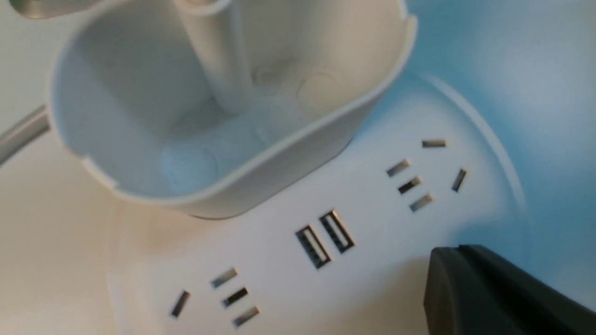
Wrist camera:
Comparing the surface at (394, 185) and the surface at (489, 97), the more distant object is the surface at (489, 97).
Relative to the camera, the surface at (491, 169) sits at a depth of 4.9 inches.
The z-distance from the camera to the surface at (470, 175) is 4.9 inches.
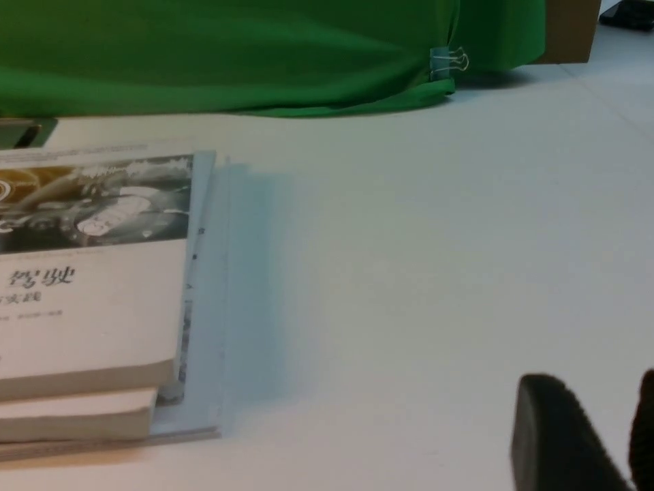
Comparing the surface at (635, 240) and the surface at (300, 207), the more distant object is the surface at (300, 207).
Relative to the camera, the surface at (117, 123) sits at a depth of 19.8 inches.
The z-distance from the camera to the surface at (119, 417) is 8.7 inches.
